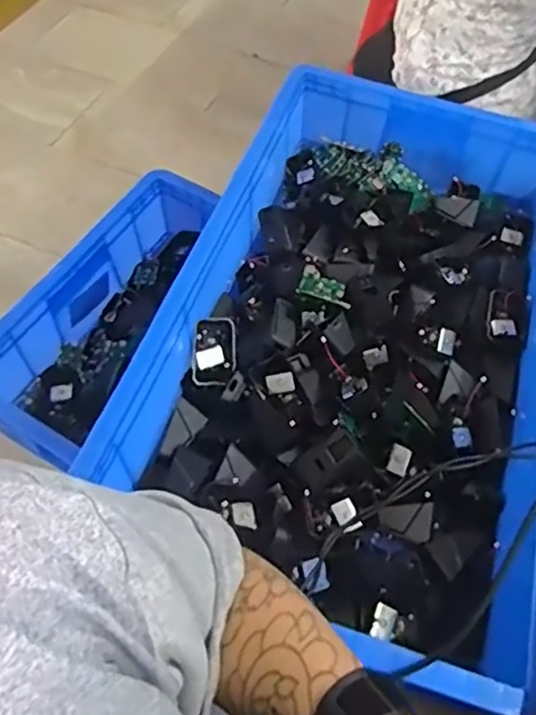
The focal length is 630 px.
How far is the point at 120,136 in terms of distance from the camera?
1.740m

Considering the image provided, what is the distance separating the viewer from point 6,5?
1.897 m

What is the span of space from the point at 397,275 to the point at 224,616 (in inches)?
19.57

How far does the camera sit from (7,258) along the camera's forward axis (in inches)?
61.07

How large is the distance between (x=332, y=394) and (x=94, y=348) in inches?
14.03

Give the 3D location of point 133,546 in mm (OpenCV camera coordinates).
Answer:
(-52, 72, 270)

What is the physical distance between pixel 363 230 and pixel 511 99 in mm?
307

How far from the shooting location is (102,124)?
173.4 cm

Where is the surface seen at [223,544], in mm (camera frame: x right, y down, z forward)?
(-25, 106, 400)

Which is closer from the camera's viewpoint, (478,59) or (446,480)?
(446,480)

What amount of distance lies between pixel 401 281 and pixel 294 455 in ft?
0.848

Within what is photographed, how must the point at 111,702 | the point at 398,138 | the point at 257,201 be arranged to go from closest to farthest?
the point at 111,702, the point at 257,201, the point at 398,138

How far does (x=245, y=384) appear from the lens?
2.251ft

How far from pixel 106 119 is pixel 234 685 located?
165.8 cm

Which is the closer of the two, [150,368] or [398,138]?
[150,368]

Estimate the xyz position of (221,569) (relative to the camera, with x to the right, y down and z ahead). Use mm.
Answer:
(-25, 116, 389)

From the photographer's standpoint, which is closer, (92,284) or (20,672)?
(20,672)

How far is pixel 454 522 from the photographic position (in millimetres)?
660

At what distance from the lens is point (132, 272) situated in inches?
37.21

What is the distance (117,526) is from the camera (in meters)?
0.267

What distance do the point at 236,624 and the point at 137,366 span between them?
27.2 cm

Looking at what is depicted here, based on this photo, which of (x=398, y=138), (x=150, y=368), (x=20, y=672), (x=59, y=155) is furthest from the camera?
(x=59, y=155)

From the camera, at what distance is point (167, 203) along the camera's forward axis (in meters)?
0.931
